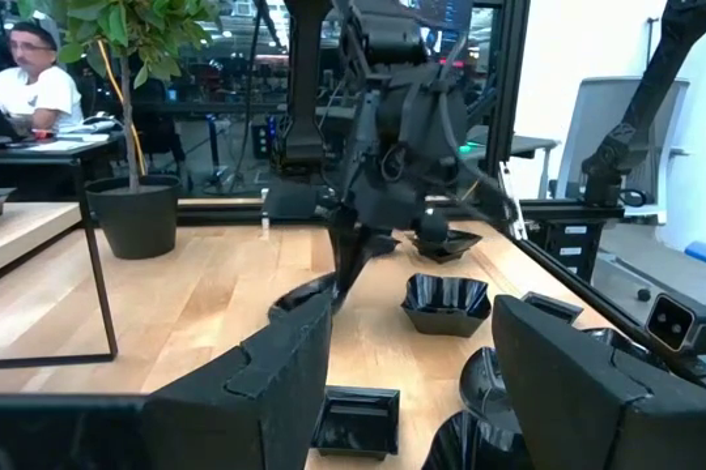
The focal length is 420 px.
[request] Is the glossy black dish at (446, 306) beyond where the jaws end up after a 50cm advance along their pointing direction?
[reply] No
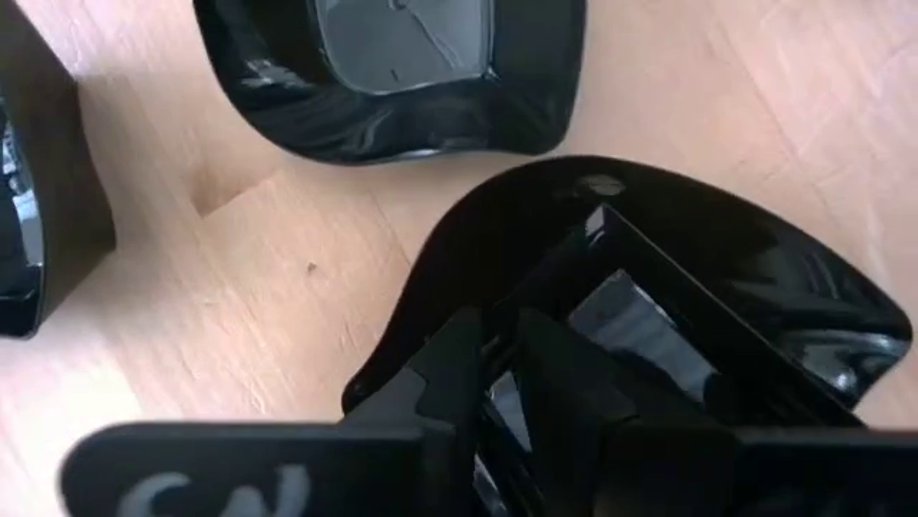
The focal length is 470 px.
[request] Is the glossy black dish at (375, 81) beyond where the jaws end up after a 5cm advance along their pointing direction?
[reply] No
